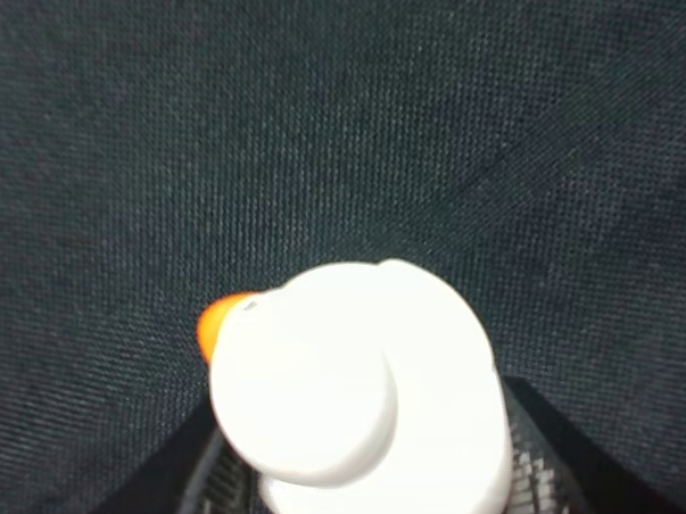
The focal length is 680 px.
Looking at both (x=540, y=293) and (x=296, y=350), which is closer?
(x=296, y=350)

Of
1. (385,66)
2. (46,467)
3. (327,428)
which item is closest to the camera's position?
(327,428)

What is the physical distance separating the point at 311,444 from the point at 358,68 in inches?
4.76

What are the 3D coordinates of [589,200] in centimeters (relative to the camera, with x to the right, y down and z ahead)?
(6.4, -1.5, 18.0)

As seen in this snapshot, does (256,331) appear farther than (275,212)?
No

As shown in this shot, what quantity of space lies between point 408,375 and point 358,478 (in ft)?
0.05

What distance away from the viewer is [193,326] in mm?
192

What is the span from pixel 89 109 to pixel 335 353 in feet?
0.43

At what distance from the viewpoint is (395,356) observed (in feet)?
0.31

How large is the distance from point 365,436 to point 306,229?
4.26 inches

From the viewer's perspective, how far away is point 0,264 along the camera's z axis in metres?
0.19

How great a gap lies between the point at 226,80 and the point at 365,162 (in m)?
0.04

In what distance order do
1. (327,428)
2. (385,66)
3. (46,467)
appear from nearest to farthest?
(327,428), (385,66), (46,467)

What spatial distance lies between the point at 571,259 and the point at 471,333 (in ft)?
0.31

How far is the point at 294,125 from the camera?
18.3 centimetres

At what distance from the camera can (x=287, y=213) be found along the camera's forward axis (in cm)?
18.6

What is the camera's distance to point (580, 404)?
188 mm

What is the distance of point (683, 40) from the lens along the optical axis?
173 millimetres

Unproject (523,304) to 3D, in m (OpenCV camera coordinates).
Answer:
(0.049, 0.013, 0.185)

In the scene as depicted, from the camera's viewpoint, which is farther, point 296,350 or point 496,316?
point 496,316

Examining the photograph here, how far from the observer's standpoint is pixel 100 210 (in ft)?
0.62

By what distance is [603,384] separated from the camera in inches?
7.36

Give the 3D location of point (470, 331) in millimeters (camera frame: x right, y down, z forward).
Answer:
(18, 11, 98)
